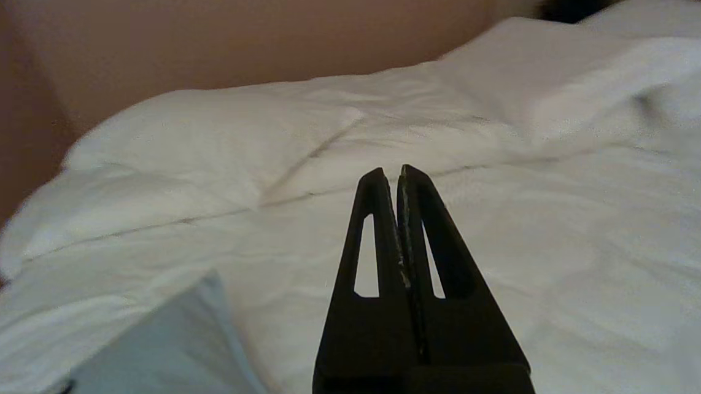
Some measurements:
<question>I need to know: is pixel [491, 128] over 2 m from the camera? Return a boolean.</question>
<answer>False</answer>
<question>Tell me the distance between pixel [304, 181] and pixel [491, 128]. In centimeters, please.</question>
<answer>50.7</answer>
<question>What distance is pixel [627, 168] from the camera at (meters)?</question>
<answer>0.947</answer>
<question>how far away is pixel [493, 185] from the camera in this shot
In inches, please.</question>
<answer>38.3</answer>
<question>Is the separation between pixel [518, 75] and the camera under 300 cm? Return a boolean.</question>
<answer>True</answer>
